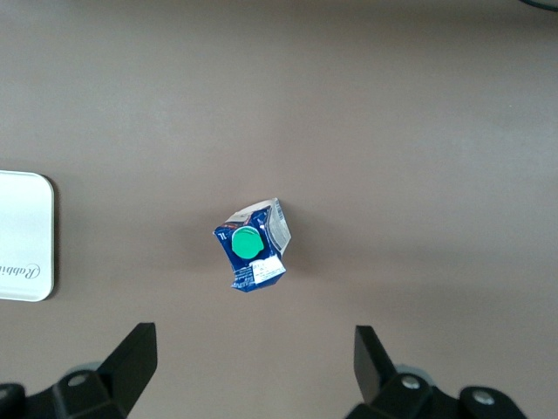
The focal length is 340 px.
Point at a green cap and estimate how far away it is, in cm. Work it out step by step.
Location: (247, 240)
Opposite edges: (235, 253), (258, 231)
Apparent size = √((258 - 235)² + (253 - 231)²) = 32 px
Actual size ≈ 3.4 cm
Distance from the camera = focal length · actual size / apparent size = 340 · 3.4 / 32 = 36.1 cm
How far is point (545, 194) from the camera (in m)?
0.528
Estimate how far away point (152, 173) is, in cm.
54.8
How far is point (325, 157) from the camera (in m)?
0.535
